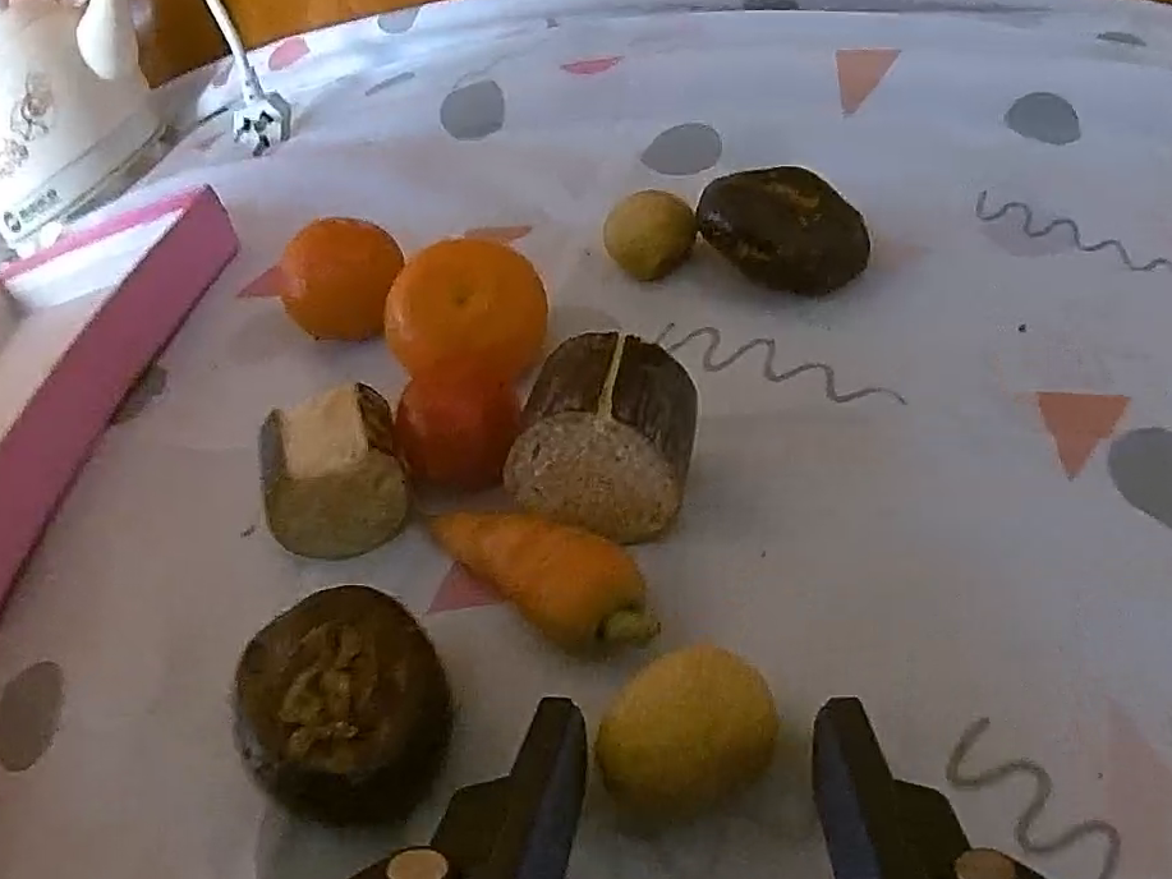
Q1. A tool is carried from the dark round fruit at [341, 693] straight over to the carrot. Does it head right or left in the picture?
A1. Right

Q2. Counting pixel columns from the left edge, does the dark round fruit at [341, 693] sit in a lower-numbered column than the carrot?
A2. Yes

